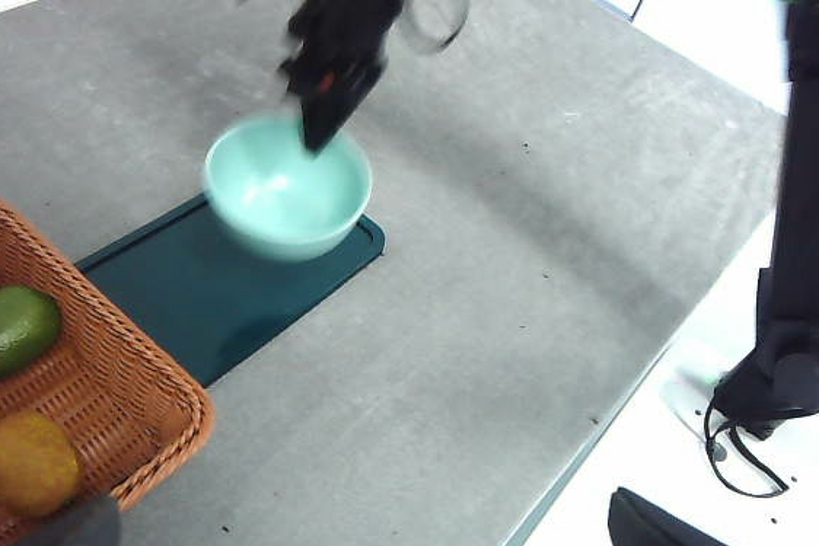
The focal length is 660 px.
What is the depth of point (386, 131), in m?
0.742
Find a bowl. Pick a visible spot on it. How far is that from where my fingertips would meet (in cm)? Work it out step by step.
Where the fingertips would meet: at (371, 509), depth ≈ 12.3 cm
Bowl: at (284, 190), depth ≈ 59.6 cm
Forward = object depth − fingertip depth = 59.6 − 12.3 = 47.3 cm
Right of the fingertips ≈ -7.5 cm
Down from the fingertips ≈ -17.5 cm
Total distance = √(forward² + right² + down²) = √(47.3² + (-7.5)² + (-17.5)²) = 51.0 cm
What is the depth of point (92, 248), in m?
0.586
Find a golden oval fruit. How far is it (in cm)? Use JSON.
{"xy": [32, 463], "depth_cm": 41.6}
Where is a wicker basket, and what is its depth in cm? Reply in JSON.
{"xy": [110, 392], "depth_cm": 49.9}
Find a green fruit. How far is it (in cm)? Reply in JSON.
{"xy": [2, 331], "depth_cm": 46.1}
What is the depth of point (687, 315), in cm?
66.0
